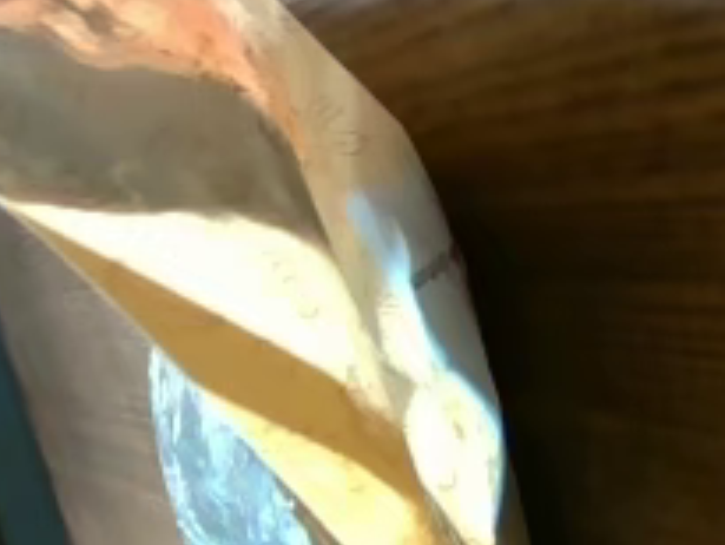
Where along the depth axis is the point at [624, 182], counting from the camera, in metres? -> 0.116 metres
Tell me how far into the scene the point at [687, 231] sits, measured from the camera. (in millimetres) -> 110 millimetres
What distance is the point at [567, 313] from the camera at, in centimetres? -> 13.1 centimetres
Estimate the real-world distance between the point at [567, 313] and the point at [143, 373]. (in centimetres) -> 21.4 centimetres
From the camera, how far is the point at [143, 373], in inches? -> 12.8 inches
